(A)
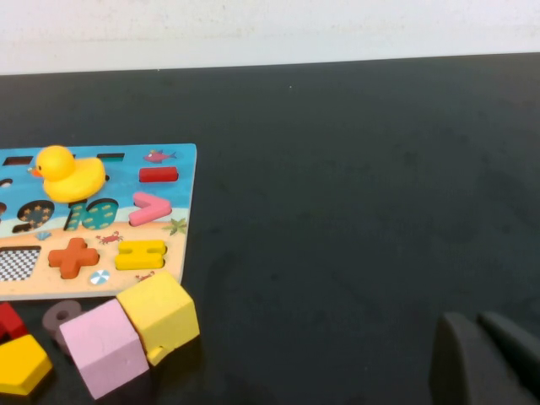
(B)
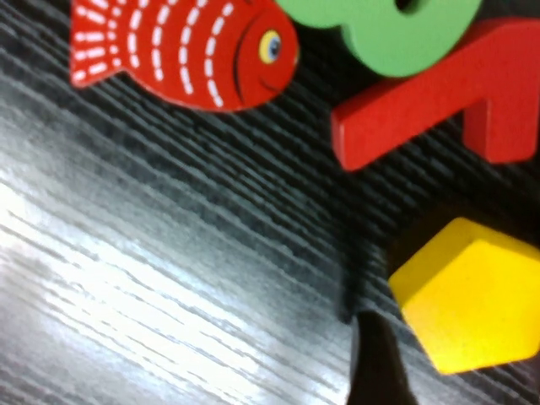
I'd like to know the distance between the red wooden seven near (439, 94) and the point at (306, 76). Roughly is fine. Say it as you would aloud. twenty-five millimetres
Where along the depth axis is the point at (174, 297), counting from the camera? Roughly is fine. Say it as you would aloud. one hundred twenty-one millimetres
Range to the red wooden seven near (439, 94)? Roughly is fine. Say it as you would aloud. ninety-one millimetres
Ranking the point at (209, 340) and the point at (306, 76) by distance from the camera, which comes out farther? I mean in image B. the point at (209, 340)
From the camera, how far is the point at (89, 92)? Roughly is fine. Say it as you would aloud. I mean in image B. one hundred one millimetres
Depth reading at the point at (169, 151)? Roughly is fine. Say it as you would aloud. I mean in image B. one hundred six millimetres
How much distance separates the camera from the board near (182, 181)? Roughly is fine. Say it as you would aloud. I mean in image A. four hundred three millimetres
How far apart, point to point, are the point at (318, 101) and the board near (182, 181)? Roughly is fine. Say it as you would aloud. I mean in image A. one hundred sixty-eight millimetres
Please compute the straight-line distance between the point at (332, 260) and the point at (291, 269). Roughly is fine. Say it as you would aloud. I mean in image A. twenty-nine millimetres
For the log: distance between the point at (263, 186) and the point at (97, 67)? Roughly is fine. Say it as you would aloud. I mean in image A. two hundred eighty-five millimetres
